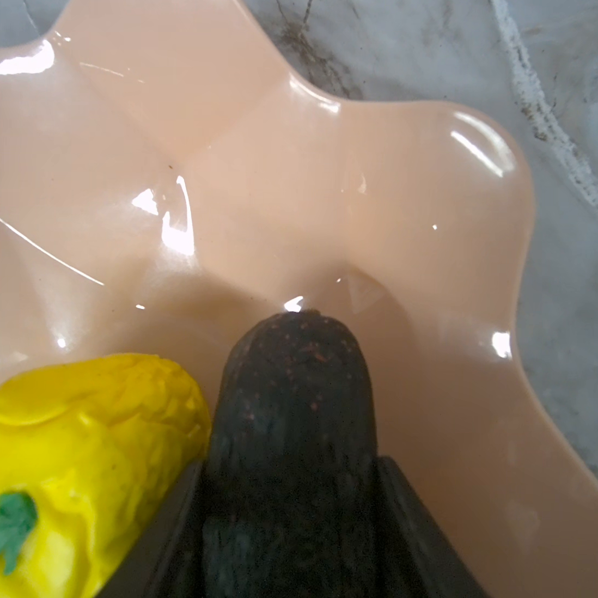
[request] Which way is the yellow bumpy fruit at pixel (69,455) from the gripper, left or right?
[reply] Left
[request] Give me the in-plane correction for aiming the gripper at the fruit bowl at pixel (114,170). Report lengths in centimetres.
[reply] 6.3 cm left, then 6.0 cm up
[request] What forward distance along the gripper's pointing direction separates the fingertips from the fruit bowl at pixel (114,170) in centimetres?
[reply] 6.6 cm
